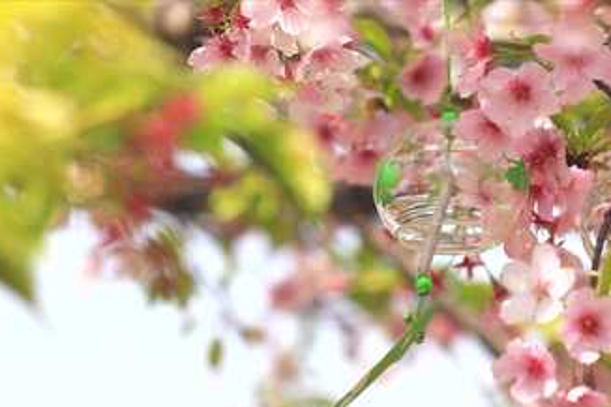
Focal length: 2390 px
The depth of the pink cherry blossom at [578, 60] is 108.1cm.
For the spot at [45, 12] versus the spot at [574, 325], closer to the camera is the spot at [45, 12].
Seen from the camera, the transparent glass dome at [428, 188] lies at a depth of 108.2cm.
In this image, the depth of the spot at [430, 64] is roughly 122.7cm.
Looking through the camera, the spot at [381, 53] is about 126.3cm away.
